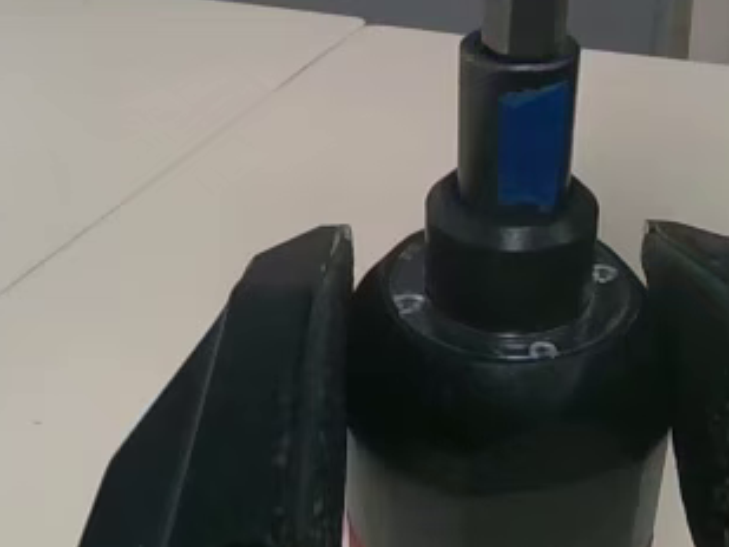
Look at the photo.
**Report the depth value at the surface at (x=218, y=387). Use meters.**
0.070 m

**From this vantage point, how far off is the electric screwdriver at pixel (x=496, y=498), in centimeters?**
8.3 cm

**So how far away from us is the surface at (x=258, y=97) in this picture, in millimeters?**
489 mm

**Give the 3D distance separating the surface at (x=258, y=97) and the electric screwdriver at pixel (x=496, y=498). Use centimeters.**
42.6 cm

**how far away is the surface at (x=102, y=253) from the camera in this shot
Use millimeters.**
378 mm

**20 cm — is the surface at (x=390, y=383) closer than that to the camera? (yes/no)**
yes

